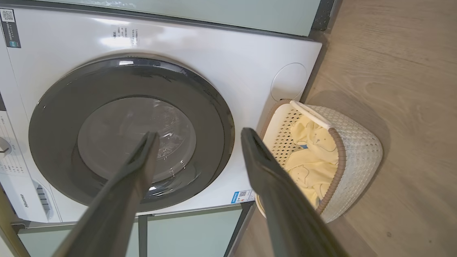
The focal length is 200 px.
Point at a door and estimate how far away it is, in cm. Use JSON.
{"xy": [63, 126], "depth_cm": 42.0}
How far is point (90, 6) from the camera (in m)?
0.36
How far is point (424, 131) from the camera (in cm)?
33.0
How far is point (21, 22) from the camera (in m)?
0.33
